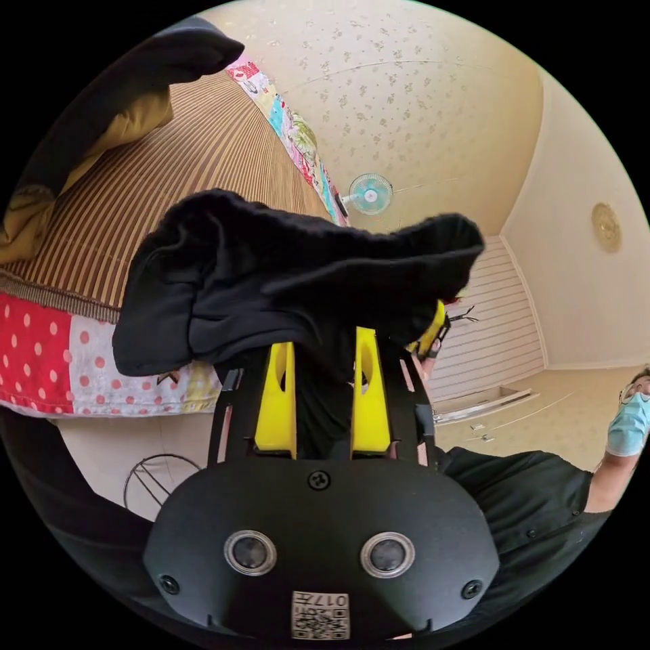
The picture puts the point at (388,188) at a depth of 1.68 meters.
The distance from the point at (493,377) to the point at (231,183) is 4.14 meters.
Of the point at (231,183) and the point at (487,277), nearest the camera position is the point at (231,183).
